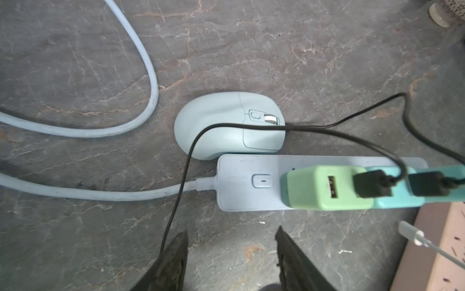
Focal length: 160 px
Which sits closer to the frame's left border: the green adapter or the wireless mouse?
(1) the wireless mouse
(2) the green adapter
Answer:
(1)
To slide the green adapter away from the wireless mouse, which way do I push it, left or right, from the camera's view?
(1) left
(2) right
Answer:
(2)
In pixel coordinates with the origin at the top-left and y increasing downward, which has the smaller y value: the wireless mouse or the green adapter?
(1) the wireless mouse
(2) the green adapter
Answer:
(1)
